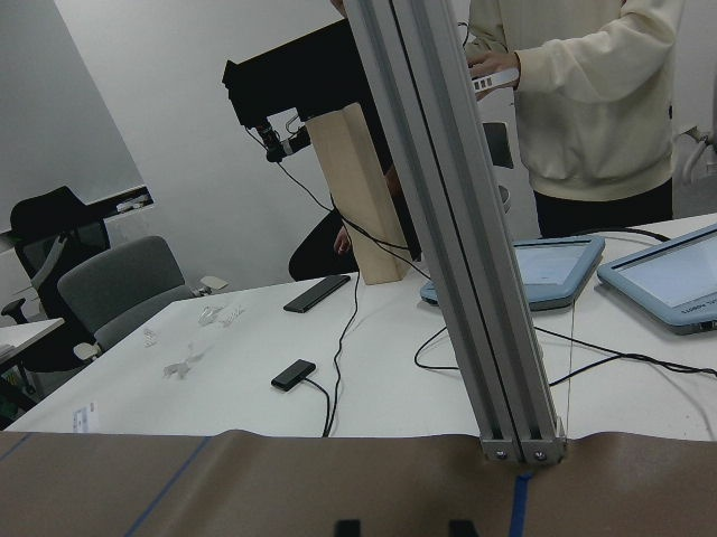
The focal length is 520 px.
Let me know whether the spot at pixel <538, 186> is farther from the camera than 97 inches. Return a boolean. false
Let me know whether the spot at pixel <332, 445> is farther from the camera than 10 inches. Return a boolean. true
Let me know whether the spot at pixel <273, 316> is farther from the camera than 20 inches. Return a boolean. true
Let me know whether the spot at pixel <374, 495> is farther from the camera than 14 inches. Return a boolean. true
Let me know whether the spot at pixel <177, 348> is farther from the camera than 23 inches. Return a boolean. true
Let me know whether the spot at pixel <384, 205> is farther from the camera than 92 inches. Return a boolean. false
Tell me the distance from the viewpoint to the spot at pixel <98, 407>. 43.5 inches
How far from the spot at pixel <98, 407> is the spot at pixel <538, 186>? 45.8 inches
